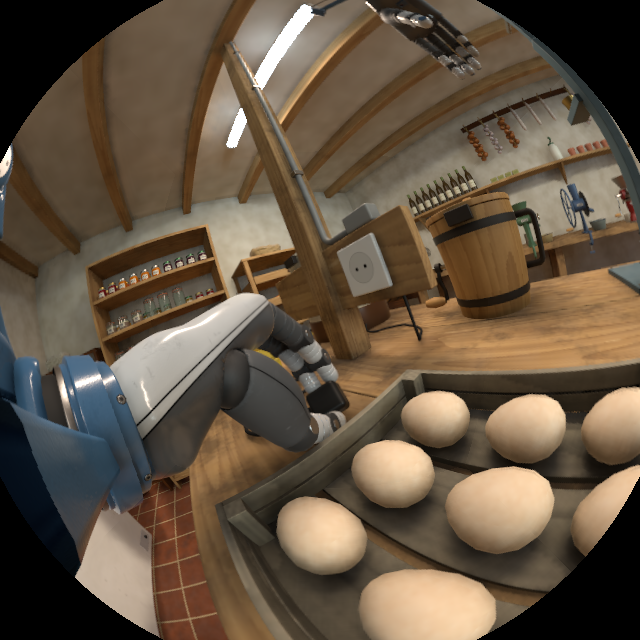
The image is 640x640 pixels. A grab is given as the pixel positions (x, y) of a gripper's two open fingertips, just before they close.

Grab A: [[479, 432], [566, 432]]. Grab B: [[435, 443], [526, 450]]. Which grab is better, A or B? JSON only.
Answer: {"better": "A", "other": "finger_hits_object"}

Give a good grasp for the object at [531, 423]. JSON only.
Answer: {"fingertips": [[470, 448], [569, 430]]}

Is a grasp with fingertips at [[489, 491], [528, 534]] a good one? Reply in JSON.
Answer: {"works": false, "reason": "too_narrow"}

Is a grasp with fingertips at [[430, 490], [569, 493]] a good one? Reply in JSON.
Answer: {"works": false, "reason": "blocked"}

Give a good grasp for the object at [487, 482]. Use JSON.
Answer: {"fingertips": [[406, 534], [571, 490]]}

